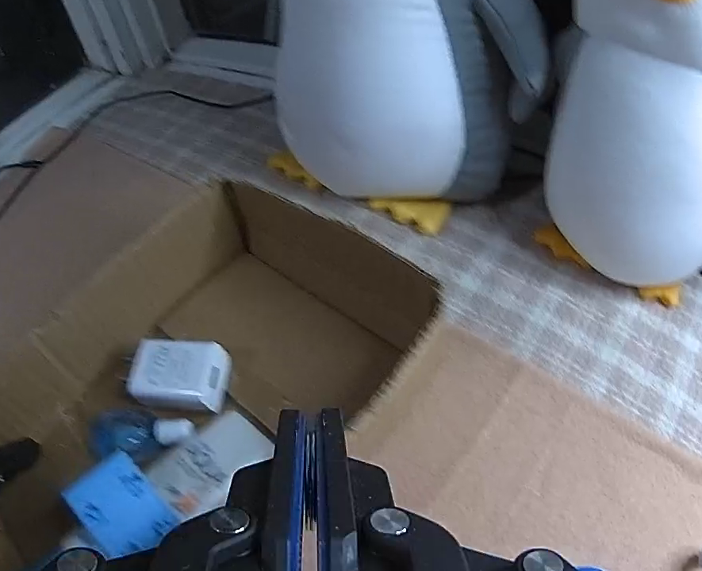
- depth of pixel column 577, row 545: 7.6 in
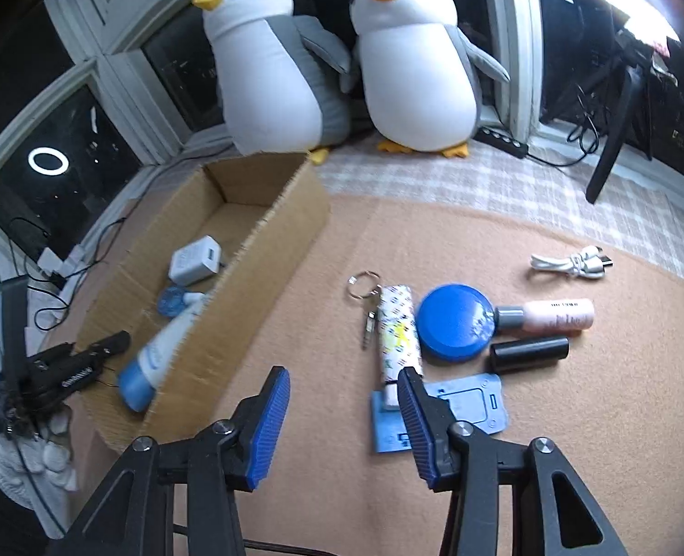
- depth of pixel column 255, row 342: 8.0 in
